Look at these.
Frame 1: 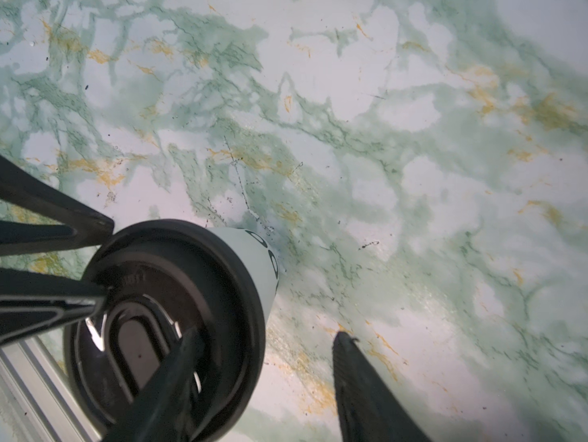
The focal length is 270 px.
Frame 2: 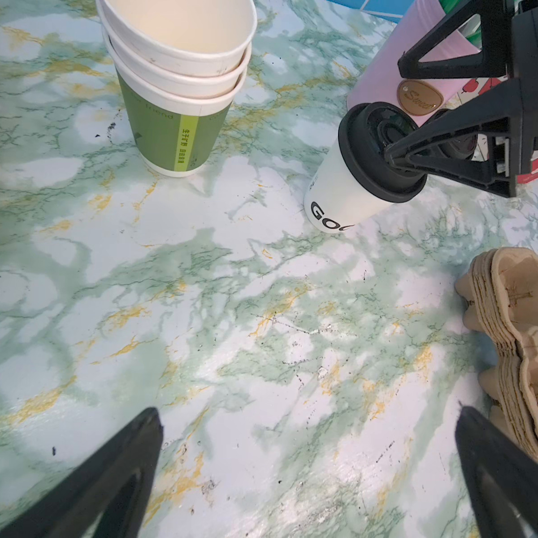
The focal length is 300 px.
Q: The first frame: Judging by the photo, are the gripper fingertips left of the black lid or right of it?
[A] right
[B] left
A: [A]
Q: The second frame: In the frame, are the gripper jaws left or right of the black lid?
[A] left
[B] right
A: [A]
